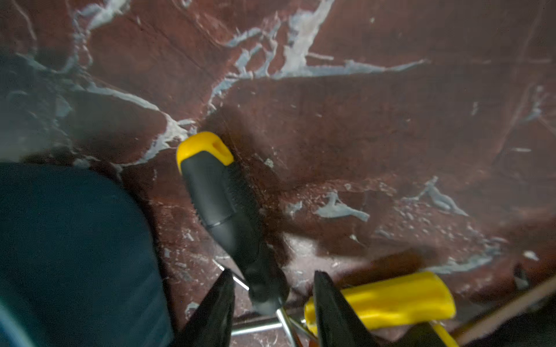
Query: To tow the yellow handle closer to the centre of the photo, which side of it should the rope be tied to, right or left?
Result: Left
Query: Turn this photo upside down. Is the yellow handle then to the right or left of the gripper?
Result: Left
